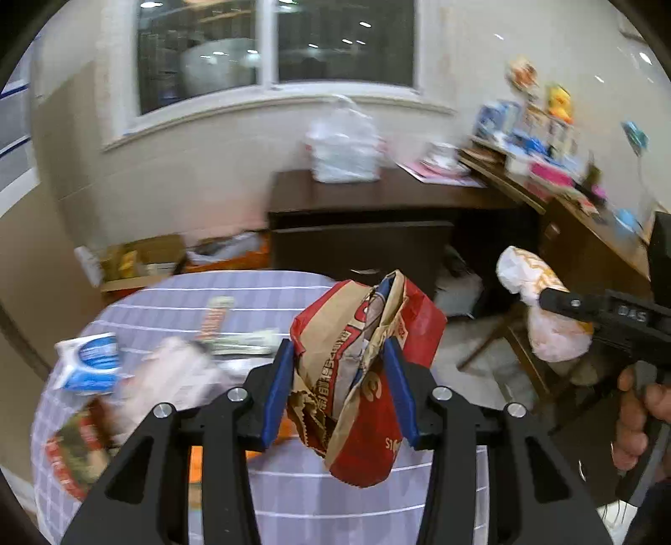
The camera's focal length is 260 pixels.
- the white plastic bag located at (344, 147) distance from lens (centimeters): 76.6
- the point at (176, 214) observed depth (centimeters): 102.0
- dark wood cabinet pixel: (365, 235)
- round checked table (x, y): (294, 495)
